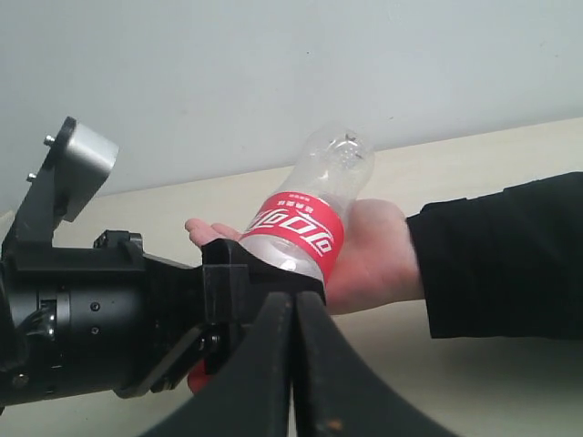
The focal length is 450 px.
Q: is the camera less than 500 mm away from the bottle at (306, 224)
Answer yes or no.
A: Yes.
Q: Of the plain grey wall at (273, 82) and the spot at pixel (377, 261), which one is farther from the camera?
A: The plain grey wall at (273, 82) is deeper.
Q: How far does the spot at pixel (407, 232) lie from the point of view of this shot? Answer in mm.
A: Depth: 293 mm.
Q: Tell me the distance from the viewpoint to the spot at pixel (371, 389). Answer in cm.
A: Depth: 7.3 cm.
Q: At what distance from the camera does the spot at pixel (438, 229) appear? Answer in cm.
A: About 28.5 cm.
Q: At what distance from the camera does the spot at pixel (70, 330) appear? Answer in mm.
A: 180 mm, roughly.
